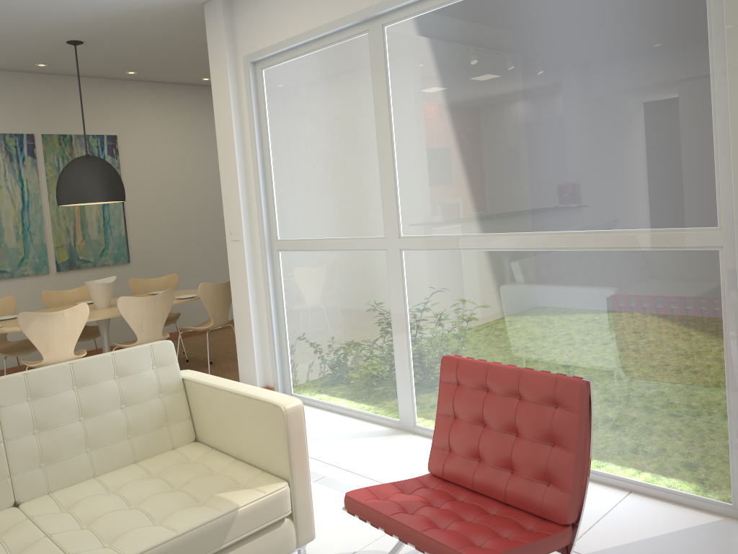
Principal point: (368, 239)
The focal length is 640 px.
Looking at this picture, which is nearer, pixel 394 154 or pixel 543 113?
pixel 543 113

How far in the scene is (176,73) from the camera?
24.7 feet

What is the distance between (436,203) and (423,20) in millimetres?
1075

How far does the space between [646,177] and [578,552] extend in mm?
1649

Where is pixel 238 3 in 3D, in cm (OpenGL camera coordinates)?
(-100, 181, -491)

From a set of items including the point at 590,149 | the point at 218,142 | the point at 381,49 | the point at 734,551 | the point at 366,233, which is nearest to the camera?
the point at 734,551

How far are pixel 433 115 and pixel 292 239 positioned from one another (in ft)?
5.29

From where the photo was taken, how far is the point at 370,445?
3970 mm

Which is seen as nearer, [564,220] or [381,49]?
[564,220]

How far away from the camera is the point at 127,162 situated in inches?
299

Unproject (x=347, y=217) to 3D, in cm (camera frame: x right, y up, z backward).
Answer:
(-15, 15, -437)

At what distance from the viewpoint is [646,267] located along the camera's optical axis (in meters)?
2.96

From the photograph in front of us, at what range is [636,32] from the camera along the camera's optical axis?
289 centimetres

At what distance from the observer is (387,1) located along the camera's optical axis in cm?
384

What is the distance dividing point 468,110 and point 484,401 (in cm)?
171

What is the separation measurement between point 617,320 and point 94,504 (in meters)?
2.42

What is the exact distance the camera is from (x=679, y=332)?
288 cm

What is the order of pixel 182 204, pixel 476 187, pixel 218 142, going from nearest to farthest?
1. pixel 476 187
2. pixel 218 142
3. pixel 182 204

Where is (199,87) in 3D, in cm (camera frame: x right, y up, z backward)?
(-219, 196, -827)

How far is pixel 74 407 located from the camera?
2.71 m

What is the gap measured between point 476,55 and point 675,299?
1631mm

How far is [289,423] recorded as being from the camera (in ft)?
8.24

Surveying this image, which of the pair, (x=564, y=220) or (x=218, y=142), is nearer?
(x=564, y=220)
